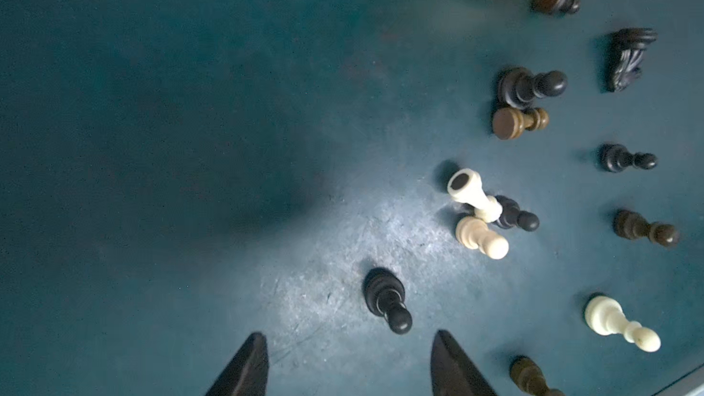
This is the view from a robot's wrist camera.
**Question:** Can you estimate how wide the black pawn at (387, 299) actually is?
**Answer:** 0.8 in

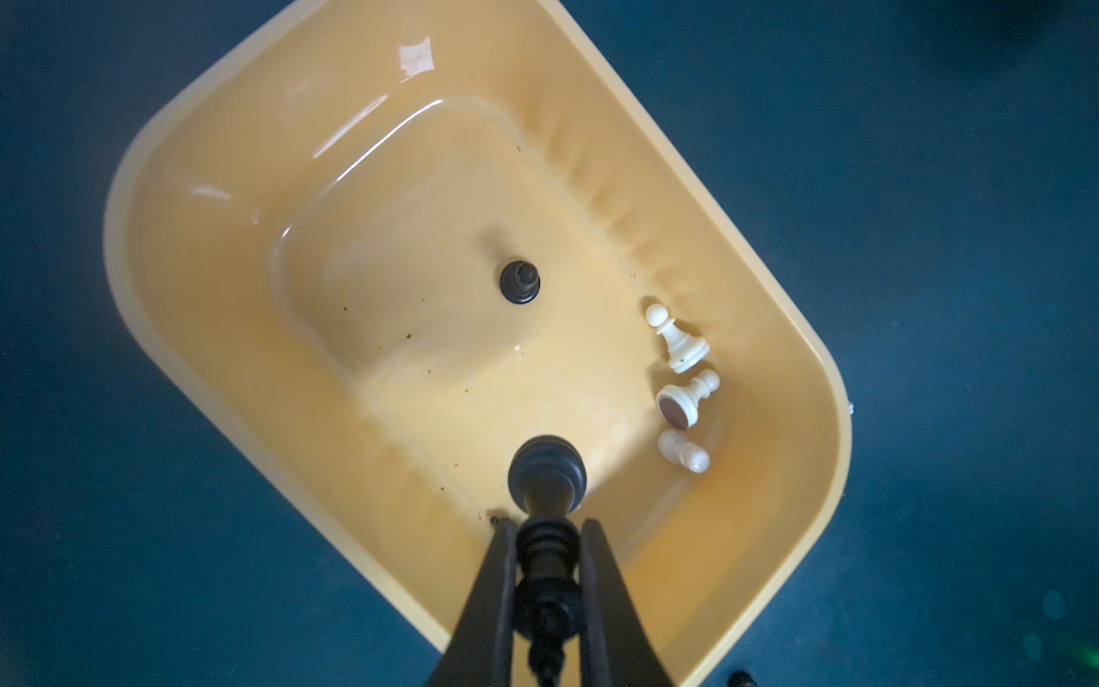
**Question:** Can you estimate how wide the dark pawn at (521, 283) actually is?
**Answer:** 0.8 in

